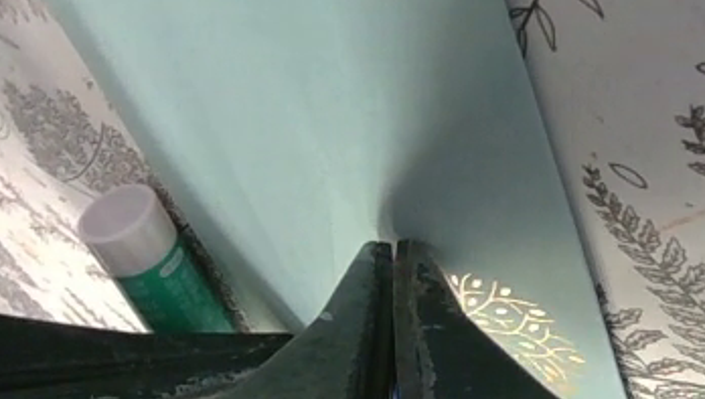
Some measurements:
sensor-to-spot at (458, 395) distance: 83 millimeters
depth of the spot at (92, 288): 317 millimeters
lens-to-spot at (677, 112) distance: 97 millimeters
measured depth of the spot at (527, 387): 86 millimeters
